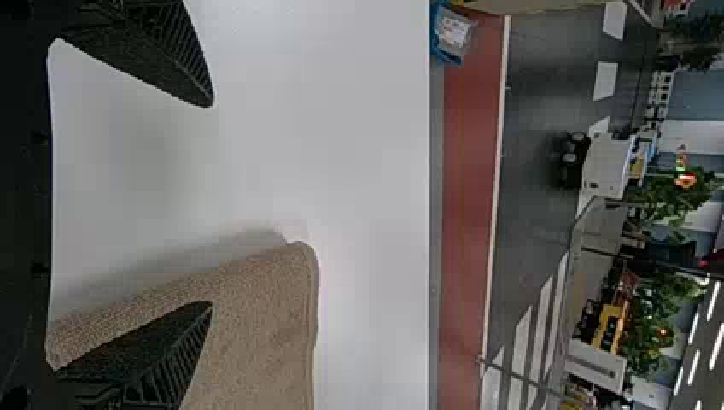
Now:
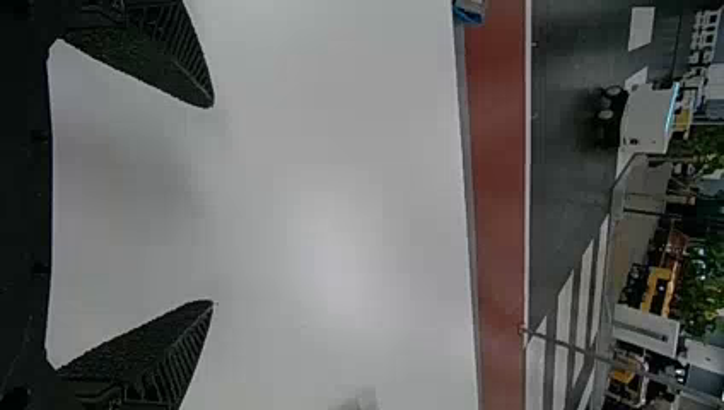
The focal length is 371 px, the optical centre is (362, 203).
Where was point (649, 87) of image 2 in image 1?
[609, 137]
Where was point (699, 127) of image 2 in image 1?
[651, 176]
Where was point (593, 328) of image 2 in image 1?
[547, 362]
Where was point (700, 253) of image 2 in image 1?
[648, 294]
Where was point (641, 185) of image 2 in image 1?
[598, 225]
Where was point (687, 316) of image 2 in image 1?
[633, 354]
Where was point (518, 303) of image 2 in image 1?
[477, 333]
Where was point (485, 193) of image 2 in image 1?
[453, 225]
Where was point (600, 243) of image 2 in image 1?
[558, 279]
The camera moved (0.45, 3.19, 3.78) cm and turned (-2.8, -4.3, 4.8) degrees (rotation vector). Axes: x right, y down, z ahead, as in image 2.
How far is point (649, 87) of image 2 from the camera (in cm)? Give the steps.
Match in image 1: (609, 137)
Lens distortion: small
Corrected for the turn = (609, 137) rotated by (2.8, 4.3, -4.8) degrees = (647, 91)
Parallax in y = 91 - 87 = 4 px, too small to triangulate
Estimated depth ≈ 389.8 cm
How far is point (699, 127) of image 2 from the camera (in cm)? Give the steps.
Match in image 1: (651, 176)
Lens distortion: small
Corrected for the turn = (651, 176) rotated by (2.8, 4.3, -4.8) degrees = (696, 128)
Parallax in x = 696 - 699 = -3 px, too small to triangulate
Estimated depth ≈ 686.3 cm
